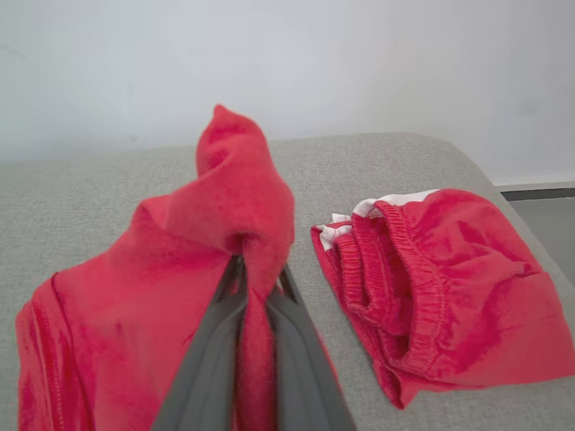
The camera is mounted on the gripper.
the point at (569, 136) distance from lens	634 mm
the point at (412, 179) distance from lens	323 mm
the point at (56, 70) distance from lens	418 mm
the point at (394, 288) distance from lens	201 mm
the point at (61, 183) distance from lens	301 mm
